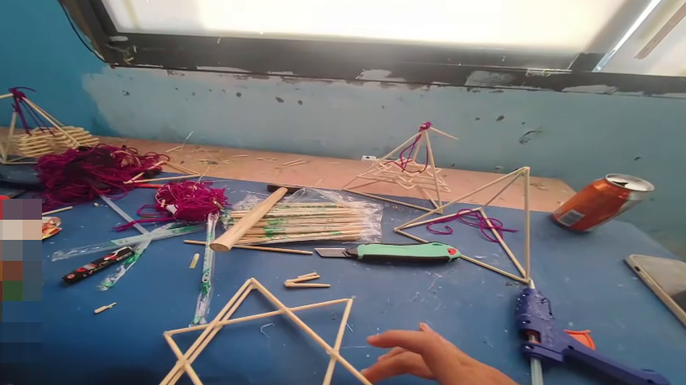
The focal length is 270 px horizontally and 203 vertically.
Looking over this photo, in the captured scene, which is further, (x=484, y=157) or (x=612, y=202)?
(x=484, y=157)

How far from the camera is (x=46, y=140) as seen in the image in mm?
510

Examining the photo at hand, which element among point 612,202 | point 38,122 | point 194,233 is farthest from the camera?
point 38,122

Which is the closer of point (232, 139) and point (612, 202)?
point (612, 202)

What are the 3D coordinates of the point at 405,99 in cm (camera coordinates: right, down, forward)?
(12.9, -25.8, 63.5)

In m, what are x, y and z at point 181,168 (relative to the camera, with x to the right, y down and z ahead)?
(-0.356, -0.070, 0.561)

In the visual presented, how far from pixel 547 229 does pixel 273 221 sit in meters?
0.46

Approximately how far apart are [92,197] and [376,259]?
1.668 feet

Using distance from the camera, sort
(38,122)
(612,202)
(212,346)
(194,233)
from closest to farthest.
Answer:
(212,346)
(194,233)
(612,202)
(38,122)

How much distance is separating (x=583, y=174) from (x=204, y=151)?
96.0cm

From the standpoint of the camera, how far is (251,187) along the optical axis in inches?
19.83

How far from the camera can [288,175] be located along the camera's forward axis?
0.58m

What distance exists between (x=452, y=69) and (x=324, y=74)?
252 mm

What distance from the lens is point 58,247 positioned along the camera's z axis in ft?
1.04

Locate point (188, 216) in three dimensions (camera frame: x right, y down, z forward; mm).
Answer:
(-245, 49, 391)

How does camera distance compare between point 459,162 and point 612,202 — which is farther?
point 459,162

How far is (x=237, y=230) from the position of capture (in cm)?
32.3

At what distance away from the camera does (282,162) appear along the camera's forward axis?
0.65 metres

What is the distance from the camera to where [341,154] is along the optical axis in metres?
0.73

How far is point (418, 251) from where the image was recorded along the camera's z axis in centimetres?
37.7

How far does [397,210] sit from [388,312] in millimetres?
245

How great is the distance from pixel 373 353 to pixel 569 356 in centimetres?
18.7

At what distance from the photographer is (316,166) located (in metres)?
0.64
